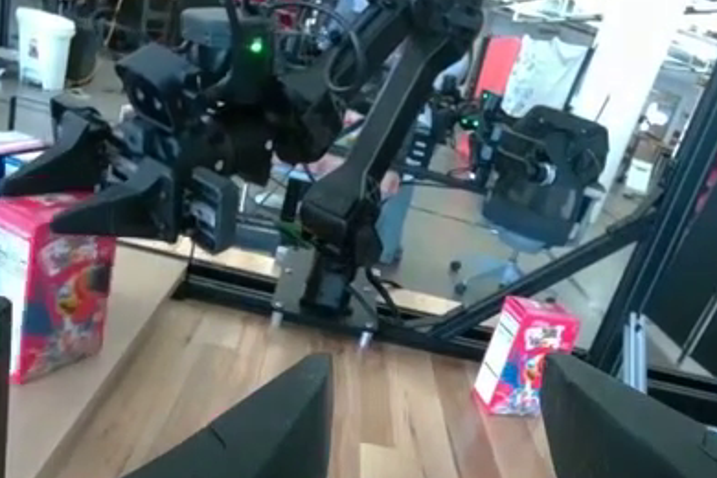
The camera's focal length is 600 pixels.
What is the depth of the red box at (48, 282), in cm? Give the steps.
Actual size ~ 12.7 cm
Edges: (48, 195), (48, 372)
Size in pixels = 372 - 195 = 177 px
Depth = focal length * actual size / size in pixels = 600 * 12.7 / 177 = 43.1 cm
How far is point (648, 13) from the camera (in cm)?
424.8
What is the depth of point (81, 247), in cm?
41.6
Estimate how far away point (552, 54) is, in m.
4.314
